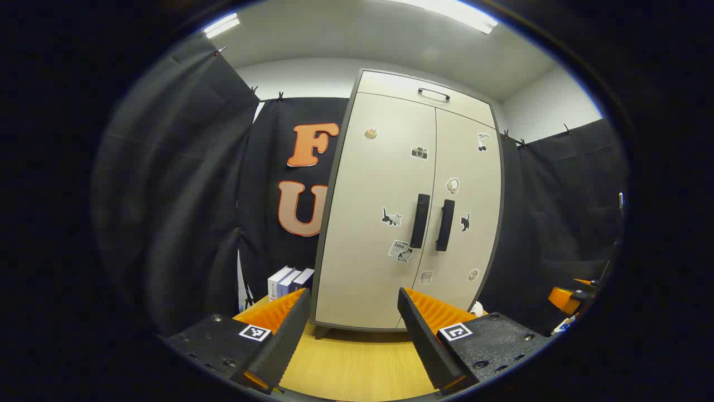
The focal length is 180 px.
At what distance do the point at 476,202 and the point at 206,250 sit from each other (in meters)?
1.184

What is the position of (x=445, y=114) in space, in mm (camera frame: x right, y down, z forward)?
(291, -329, 458)

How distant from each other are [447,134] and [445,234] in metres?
0.330

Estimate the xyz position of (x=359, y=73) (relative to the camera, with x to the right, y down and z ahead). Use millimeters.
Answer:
(12, -529, 478)

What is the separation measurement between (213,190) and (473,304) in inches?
50.10

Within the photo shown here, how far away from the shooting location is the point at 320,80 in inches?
41.52

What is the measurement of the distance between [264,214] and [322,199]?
0.397m

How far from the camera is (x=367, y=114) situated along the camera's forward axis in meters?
0.458

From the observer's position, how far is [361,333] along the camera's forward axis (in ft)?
1.673

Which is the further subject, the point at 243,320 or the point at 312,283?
the point at 312,283

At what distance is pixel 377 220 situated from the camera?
44.1 cm

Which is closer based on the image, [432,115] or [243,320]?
[243,320]

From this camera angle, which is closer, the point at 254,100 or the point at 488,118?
the point at 488,118

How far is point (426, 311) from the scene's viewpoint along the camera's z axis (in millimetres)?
98

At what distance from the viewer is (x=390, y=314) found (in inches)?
17.04

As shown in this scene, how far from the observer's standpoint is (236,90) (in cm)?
66.3

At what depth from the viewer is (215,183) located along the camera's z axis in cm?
73.3
